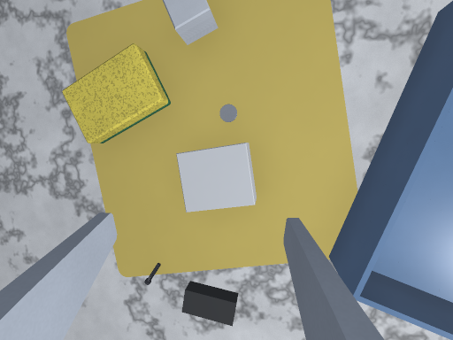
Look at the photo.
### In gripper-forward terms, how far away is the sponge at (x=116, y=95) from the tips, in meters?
0.195

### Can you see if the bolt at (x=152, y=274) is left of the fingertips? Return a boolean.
true

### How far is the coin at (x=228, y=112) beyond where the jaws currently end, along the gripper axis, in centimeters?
19.3

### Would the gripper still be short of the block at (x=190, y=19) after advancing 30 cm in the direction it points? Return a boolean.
false

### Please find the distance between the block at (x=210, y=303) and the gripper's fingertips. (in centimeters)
22.5

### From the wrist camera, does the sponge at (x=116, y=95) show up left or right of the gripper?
left

